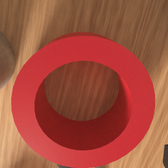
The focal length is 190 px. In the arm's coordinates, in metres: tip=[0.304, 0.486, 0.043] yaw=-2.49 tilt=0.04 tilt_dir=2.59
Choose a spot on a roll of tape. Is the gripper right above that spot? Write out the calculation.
Roll of tape: at (91, 134)
Where the gripper would land: (79, 92)
Offset right in the picture ≈ 0.011 m
Offset up in the picture ≈ -0.031 m
Picture right, in the arm's axes = (cos(yaw), sin(yaw)) = (cos(-2.49), sin(-2.49)) = (-0.795, -0.606)
Picture up, in the arm's axes = (-sin(yaw), cos(yaw)) = (0.606, -0.795)
Move = offset right · picture right + offset up · picture up = 0.011 · (-0.795, -0.606) + (-0.031) · (0.606, -0.795) = (-0.028, 0.018) m
Target = tip + move = (0.304, 0.486) + (-0.028, 0.018) = (0.276, 0.504) m
Length of the move = √((-0.028)² + 0.018²) = 0.033 m
Lined up (within 0.02 m)? 0.033 ≥ 0.02, so no
